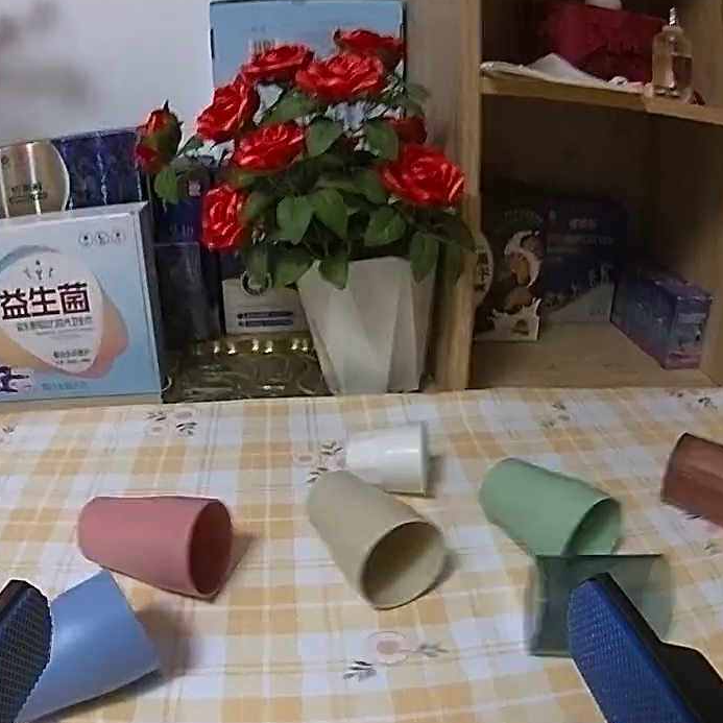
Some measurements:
1. With pixel x increasing to the right, is the image centre's x minus the red cup at (173, 544)'s x-coordinate negative or positive?
positive
2. A vertical partition drawn in the image halfway between the red cup at (173, 544) and the green cup at (556, 515) splits the picture in two. Which part holds the red cup at (173, 544): right or left?
left
